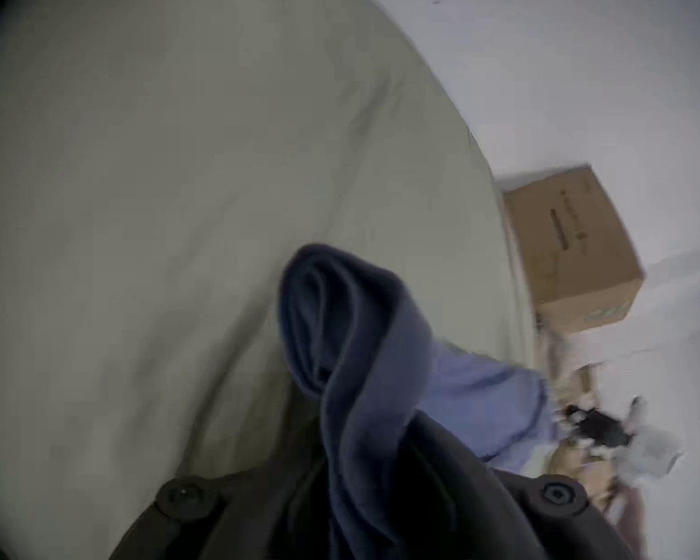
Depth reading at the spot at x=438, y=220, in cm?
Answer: Approximately 23.8 cm.
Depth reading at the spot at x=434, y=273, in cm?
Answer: Approximately 20.0 cm.
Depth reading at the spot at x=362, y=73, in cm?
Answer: Approximately 20.2 cm.
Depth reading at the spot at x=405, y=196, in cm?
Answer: Approximately 19.5 cm.
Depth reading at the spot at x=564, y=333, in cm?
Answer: Approximately 97.5 cm.
